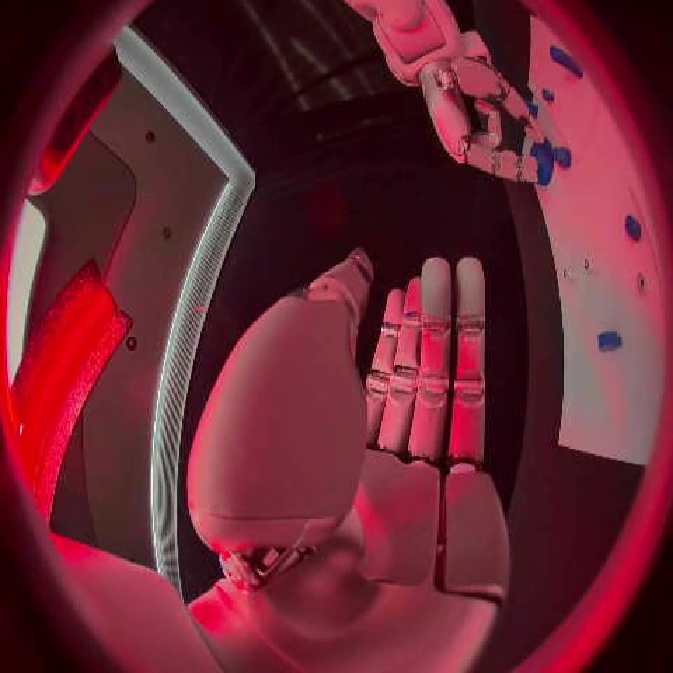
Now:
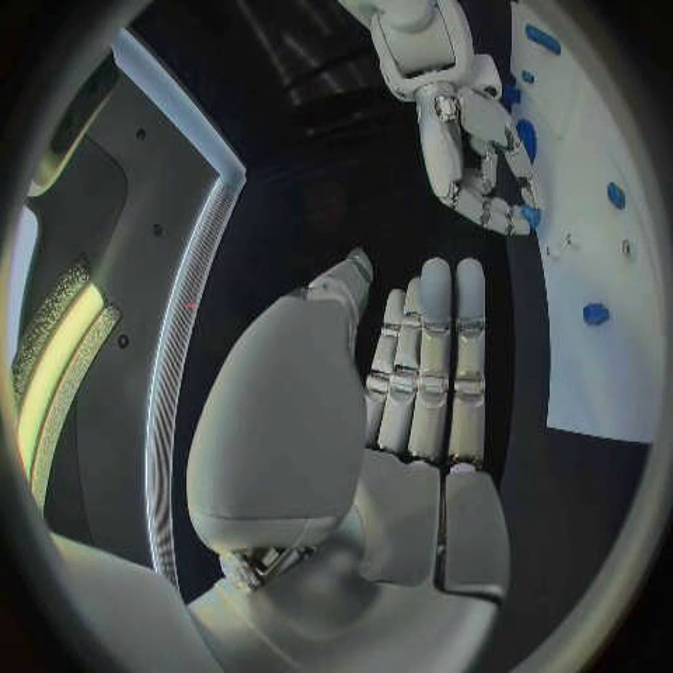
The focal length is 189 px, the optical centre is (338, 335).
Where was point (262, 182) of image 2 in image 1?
[272, 187]
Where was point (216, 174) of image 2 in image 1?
[225, 178]
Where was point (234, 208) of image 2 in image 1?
[244, 211]
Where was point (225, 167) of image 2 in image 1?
[234, 171]
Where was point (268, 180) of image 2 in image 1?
[277, 185]
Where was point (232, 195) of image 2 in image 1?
[241, 199]
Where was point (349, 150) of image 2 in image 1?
[359, 156]
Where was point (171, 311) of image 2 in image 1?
[179, 315]
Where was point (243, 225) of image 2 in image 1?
[252, 229]
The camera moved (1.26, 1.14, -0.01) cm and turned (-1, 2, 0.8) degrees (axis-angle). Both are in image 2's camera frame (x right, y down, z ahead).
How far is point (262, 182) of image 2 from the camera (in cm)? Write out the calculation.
Same point in image 1: (272, 187)
Lens distortion: too large to triangulate
Estimated depth ≈ 126.0 cm
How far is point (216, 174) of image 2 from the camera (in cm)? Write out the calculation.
Same point in image 1: (225, 178)
Lens distortion: too large to triangulate
Estimated depth ≈ 123.1 cm
